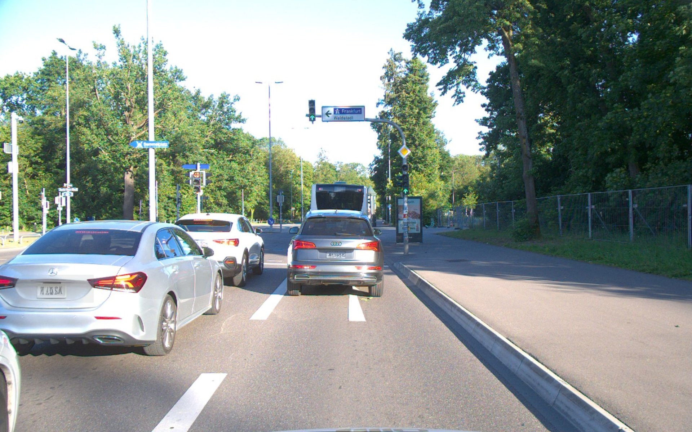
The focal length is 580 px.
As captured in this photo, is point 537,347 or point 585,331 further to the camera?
point 585,331

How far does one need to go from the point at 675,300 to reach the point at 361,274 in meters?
5.00

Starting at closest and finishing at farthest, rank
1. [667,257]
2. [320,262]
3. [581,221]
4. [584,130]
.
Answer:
[320,262]
[667,257]
[581,221]
[584,130]

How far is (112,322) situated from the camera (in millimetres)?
5588

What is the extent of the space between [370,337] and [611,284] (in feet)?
19.2

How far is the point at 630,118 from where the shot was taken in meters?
22.1

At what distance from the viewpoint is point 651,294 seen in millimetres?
9550

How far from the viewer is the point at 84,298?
5.60m

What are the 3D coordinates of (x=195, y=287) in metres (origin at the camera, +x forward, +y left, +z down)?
(7.48, 2.01, 0.92)

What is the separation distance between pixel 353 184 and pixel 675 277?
14.9 metres

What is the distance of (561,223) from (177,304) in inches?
1013

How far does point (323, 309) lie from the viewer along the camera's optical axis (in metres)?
9.73

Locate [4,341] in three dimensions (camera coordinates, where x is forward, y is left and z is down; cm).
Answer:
(320, 191, 68)

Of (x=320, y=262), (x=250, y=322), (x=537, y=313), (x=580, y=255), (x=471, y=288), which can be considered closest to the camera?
(x=537, y=313)

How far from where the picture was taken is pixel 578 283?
11288 mm

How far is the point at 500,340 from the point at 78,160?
77.1 m

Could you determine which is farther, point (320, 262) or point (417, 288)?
point (417, 288)

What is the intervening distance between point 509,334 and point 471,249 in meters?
17.1

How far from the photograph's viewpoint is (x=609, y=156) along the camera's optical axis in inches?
973

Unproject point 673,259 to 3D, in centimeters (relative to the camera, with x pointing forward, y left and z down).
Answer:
(1336, -738, 103)

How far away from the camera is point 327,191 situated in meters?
24.8

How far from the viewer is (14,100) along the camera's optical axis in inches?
2959
